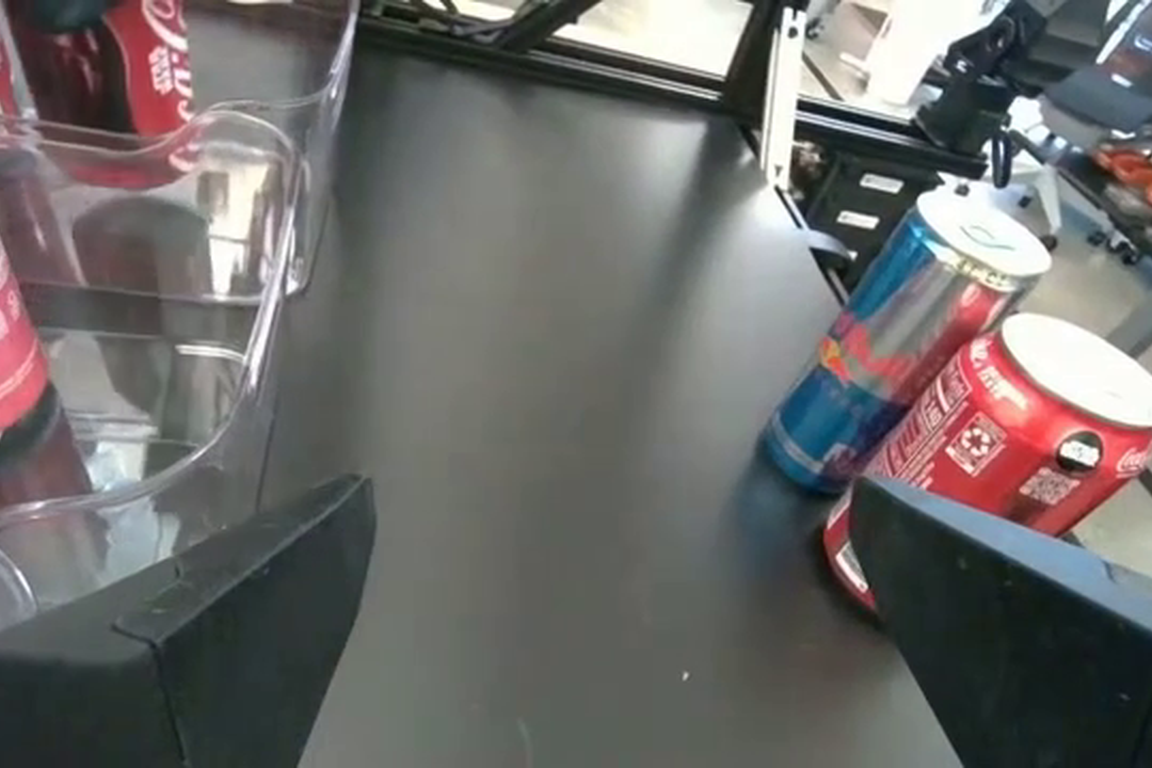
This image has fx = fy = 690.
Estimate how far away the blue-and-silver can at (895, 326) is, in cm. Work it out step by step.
True size ≈ 14.0 cm
Endpoints: (771, 456), (1004, 213)
Apparent size = √((1004 − 771)² + (456 − 213)²) = 337 px
Depth = focal length × true size ÷ apparent size = 690 × 14.0 ÷ 337 = 28.7 cm
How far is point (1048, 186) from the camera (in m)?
2.859
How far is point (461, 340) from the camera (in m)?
0.347
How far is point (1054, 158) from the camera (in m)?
2.934
